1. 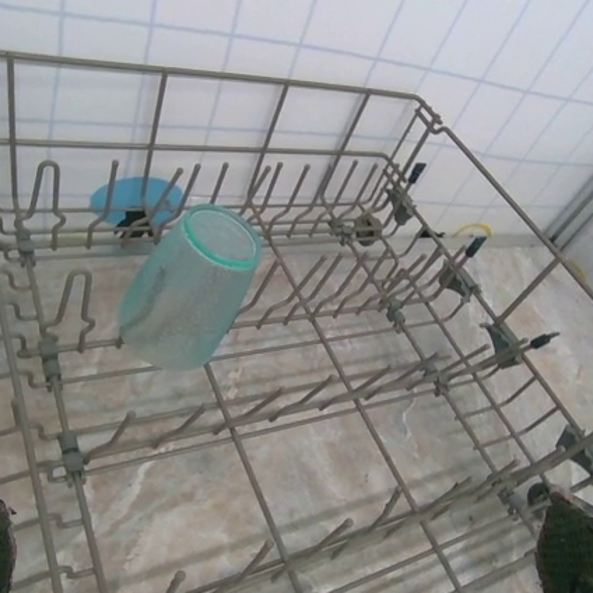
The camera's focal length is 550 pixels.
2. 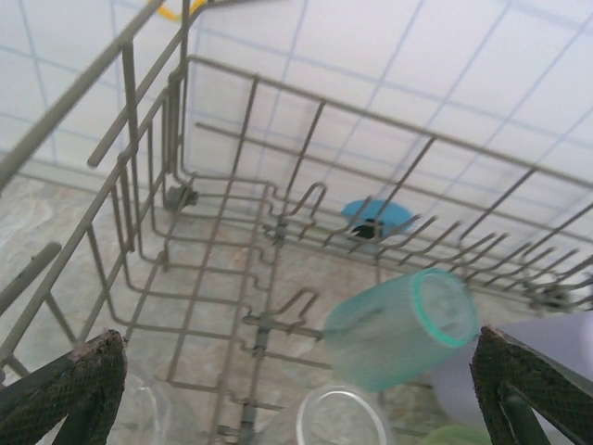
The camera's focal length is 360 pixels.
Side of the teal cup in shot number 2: right.
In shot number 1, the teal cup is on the left.
